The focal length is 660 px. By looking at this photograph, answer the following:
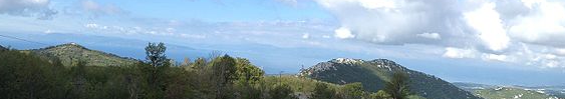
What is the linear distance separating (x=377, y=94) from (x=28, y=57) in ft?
111

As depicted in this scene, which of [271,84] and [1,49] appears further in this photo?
[271,84]

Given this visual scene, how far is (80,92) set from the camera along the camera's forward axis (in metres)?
56.3

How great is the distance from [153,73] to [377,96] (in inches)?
848

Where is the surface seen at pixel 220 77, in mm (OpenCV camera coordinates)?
(-6046, 2800, 67853)

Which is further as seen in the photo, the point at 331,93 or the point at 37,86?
the point at 331,93

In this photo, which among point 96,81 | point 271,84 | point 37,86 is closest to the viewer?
point 37,86

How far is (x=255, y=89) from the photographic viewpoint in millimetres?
63383

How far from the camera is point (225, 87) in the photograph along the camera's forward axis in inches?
2624

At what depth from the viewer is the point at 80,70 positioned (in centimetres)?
6515

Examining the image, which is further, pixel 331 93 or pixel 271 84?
pixel 271 84

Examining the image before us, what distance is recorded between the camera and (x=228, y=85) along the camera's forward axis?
69423 millimetres

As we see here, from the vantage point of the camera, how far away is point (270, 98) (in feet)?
204

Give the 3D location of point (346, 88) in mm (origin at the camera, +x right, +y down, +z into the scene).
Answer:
(7526, 4559, 76206)

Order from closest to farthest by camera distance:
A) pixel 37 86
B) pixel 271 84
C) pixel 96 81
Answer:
pixel 37 86, pixel 96 81, pixel 271 84

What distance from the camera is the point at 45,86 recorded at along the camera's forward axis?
5363 cm

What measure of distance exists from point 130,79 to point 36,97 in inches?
322

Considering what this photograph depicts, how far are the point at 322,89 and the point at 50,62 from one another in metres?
24.7

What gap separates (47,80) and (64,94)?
193 centimetres

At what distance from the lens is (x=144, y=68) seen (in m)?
60.1

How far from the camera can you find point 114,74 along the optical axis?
62.5 m

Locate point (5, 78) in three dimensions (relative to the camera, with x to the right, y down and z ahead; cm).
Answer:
(-1979, 206, 5152)

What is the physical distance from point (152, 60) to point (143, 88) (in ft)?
10.1
